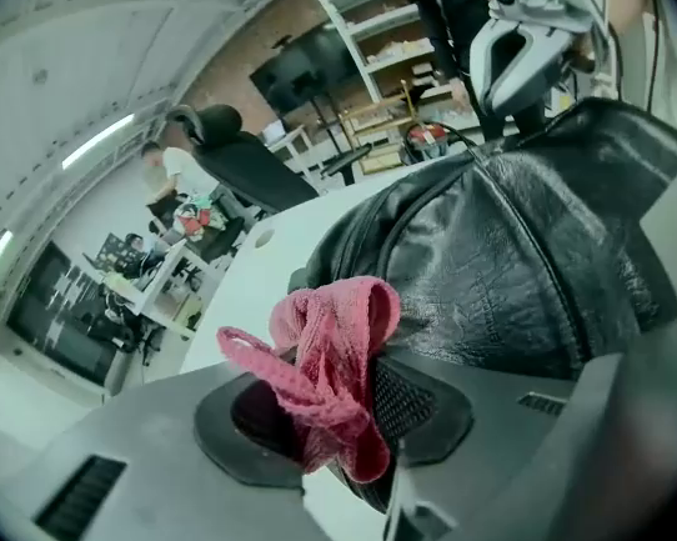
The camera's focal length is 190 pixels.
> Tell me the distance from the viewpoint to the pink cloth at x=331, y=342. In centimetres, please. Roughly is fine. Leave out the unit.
8
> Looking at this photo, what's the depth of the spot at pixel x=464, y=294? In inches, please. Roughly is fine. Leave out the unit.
5
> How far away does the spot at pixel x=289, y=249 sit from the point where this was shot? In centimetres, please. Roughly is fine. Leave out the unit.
34
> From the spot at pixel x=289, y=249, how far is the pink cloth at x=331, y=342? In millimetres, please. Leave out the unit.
280
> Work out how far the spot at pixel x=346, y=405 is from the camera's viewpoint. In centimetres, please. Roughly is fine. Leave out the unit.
7
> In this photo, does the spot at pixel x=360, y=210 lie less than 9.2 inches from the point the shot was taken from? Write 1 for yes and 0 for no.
1
